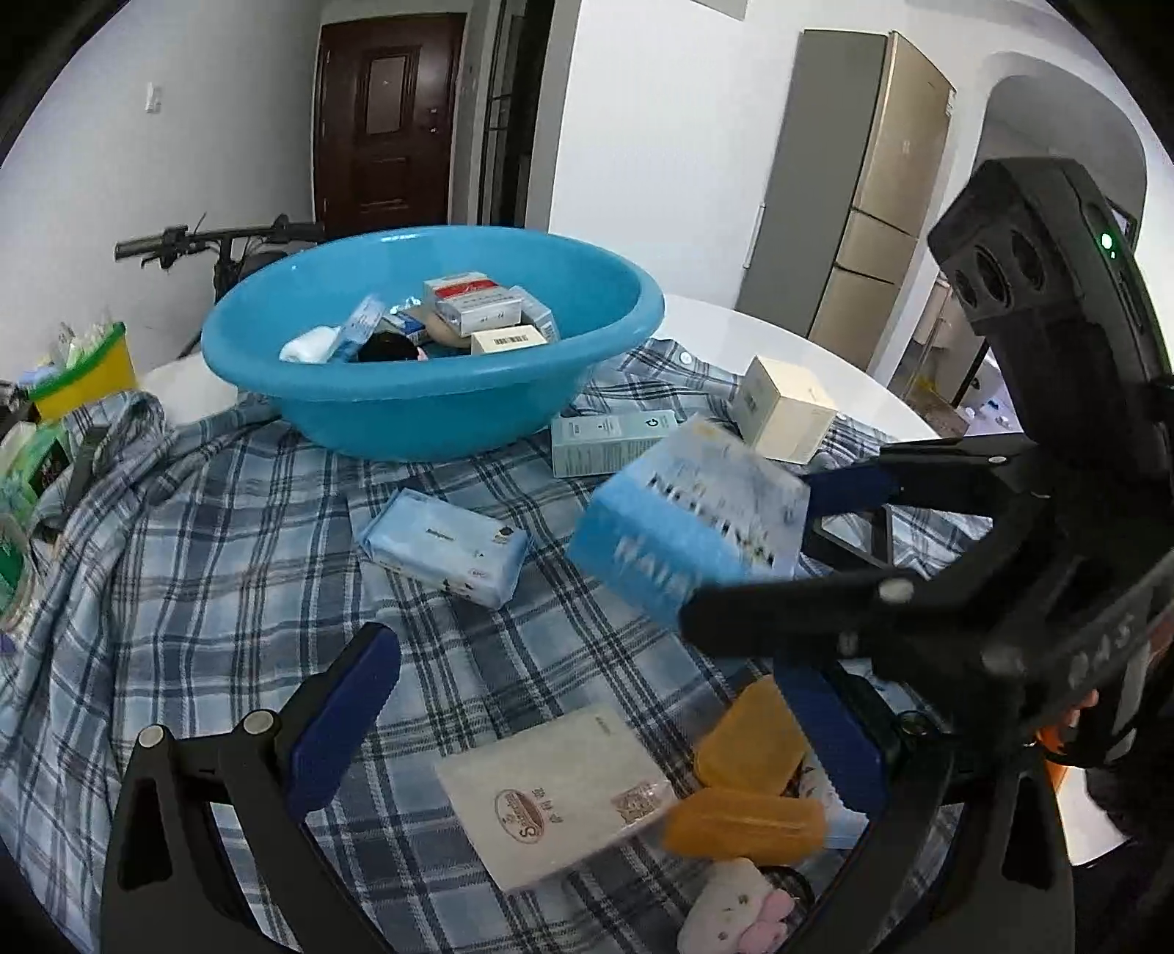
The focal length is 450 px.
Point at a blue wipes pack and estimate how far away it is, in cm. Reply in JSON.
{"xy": [441, 547], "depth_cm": 21.1}
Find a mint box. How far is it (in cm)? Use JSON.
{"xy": [617, 441], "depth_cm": 26.6}
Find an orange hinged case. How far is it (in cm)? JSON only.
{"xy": [742, 778], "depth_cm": 15.0}
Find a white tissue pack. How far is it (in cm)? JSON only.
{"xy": [551, 800], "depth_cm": 13.4}
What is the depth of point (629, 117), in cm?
115.0
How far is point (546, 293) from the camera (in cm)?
40.4
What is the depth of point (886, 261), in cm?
135.7
